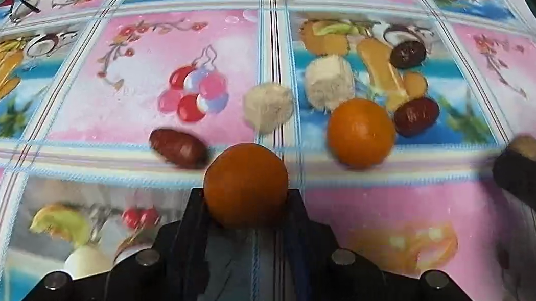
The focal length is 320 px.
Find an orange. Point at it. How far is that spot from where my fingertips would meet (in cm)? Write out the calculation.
Where the fingertips would meet: pixel (244, 199), depth: about 13.1 cm
Orange: pixel (247, 183), depth: about 10.0 cm
Forward = object depth - fingertip depth = 10.0 - 13.1 = -3.1 cm
Right of the fingertips: about 0.1 cm
Down from the fingertips: about -1.3 cm
Straight-line distance = sqrt(forward^2 + right^2 + down^2) = sqrt((-3.1)^2 + 0.1^2 + (-1.3)^2) = 3.4 cm
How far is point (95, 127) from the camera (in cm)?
15.4
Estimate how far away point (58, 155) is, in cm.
14.3
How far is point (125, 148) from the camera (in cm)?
14.5
